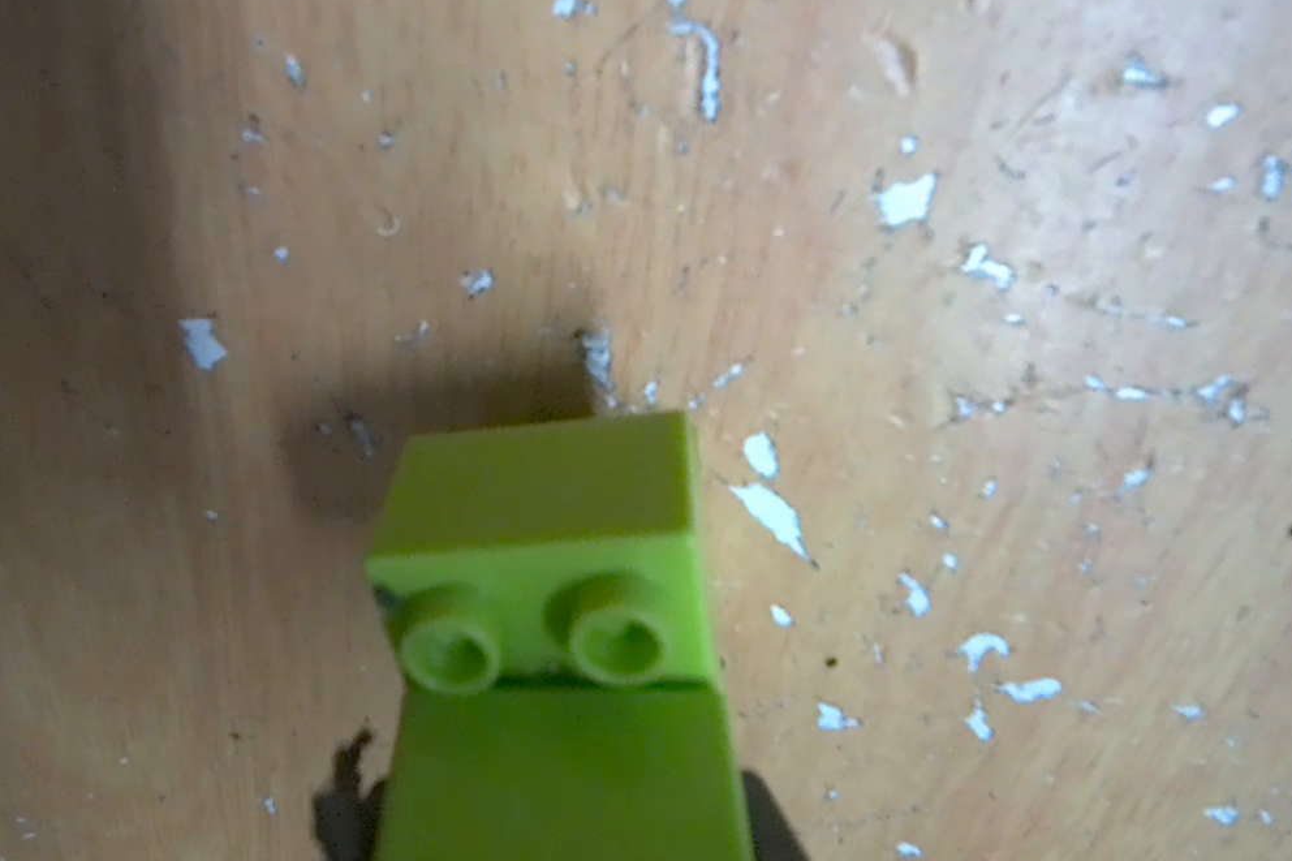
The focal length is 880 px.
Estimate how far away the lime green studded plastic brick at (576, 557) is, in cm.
8.0
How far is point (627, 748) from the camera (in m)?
0.076
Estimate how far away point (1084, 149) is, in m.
0.094
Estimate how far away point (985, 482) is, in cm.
11.4
